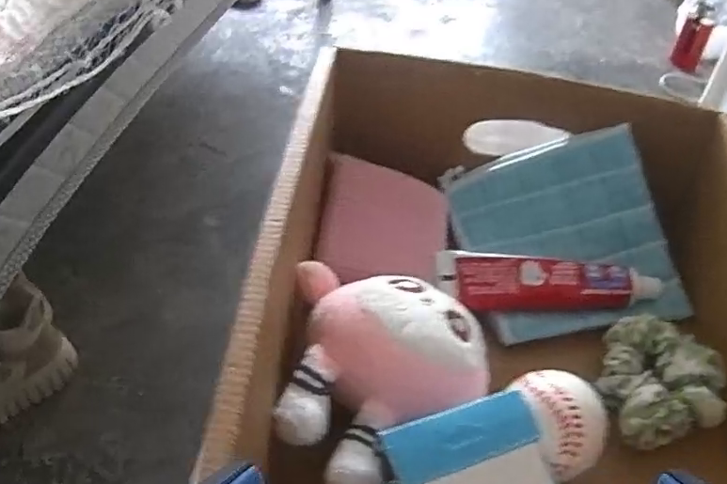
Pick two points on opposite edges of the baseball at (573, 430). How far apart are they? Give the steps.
Physical size ≈ 5.3 cm
Endpoints: (543, 369), (592, 467)
Size in the image = √((592 - 543)² + (467 - 369)²) = 110 px
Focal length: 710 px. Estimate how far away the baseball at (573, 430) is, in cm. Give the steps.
Depth = focal length · physical size / size in the image = 710 · 5.3 / 110 = 34.2 cm
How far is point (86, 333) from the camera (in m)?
0.830
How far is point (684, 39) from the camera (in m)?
1.648
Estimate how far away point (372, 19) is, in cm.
152.5
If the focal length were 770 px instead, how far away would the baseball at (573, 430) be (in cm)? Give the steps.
Depth = focal length · physical size / size in the image = 770 · 5.3 / 110 = 37.1 cm
